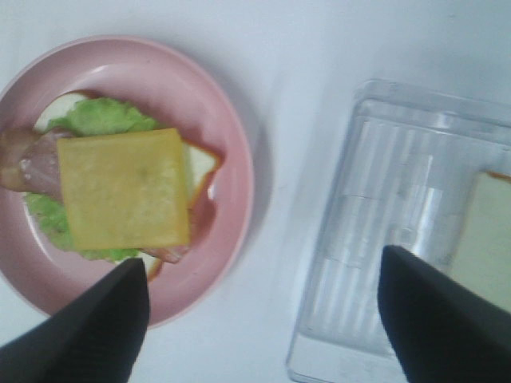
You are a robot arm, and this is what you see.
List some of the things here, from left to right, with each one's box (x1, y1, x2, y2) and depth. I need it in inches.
pink plate: [0, 36, 253, 324]; 11.4 in
meat slice: [0, 127, 189, 263]; 11.1 in
green lettuce leaf: [25, 97, 160, 262]; 11.0 in
bread slice: [34, 91, 221, 281]; 10.9 in
yellow cheese slice: [57, 128, 189, 250]; 10.8 in
clear plastic tray: [287, 81, 511, 383]; 11.2 in
bread slice: [450, 172, 511, 312]; 9.9 in

